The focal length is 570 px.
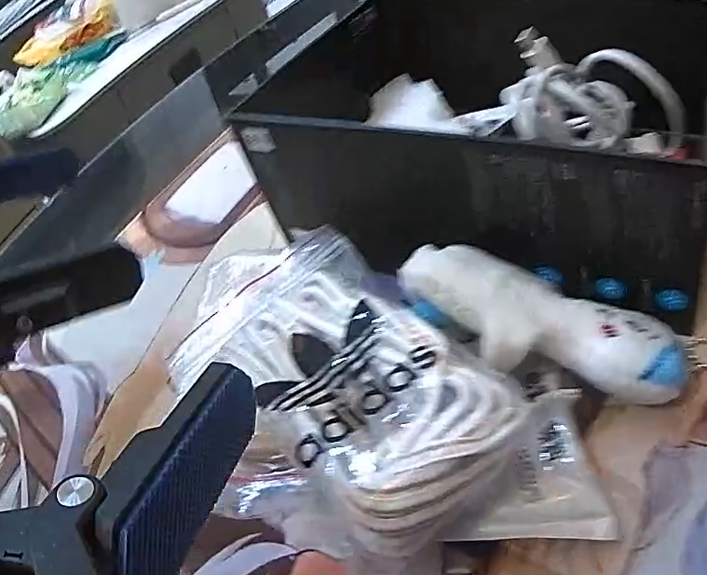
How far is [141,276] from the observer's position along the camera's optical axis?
164mm

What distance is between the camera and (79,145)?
0.861 m

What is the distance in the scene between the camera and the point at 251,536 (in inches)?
7.03

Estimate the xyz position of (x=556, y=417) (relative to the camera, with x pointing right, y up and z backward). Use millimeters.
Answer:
(59, -40, -162)

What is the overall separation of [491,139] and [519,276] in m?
0.041

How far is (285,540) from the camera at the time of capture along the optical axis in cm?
17.4

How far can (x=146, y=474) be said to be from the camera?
8.0 centimetres

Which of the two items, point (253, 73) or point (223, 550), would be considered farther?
point (253, 73)

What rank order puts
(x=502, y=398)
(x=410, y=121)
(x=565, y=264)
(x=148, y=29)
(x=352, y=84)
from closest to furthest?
(x=502, y=398) → (x=565, y=264) → (x=410, y=121) → (x=352, y=84) → (x=148, y=29)

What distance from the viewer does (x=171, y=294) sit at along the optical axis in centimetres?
27.2

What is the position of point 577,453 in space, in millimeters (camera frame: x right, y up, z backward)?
(62, -50, -152)

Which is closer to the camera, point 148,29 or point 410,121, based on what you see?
point 410,121

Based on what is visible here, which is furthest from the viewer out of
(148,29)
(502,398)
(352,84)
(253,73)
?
(148,29)

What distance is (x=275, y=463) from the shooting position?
0.186m

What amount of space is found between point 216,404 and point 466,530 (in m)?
0.080

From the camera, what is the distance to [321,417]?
5.72 inches

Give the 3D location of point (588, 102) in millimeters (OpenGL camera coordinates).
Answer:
(67, 54, -151)

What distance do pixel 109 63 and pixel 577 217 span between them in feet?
3.342

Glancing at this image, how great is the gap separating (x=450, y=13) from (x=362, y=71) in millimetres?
52

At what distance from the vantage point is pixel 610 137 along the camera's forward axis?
0.151 m

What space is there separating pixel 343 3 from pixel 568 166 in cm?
49.2

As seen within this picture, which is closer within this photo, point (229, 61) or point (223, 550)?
point (223, 550)

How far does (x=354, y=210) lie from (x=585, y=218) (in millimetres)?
90
